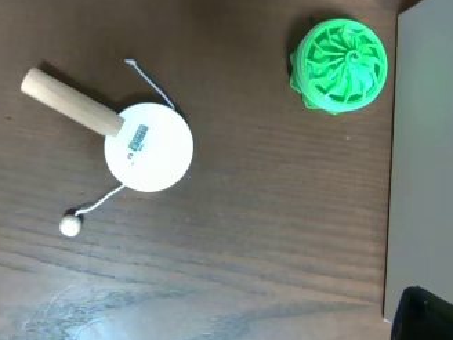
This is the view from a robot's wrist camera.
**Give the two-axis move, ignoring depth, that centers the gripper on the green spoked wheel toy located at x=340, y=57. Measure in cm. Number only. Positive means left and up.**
(-9.2, 1.1)

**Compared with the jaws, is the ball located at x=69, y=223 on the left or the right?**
left

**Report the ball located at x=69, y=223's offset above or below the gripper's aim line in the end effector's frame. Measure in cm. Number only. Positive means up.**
-7.5

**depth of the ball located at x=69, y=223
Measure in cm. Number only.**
25.3

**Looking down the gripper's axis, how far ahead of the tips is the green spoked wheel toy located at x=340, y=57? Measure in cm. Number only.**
17.3

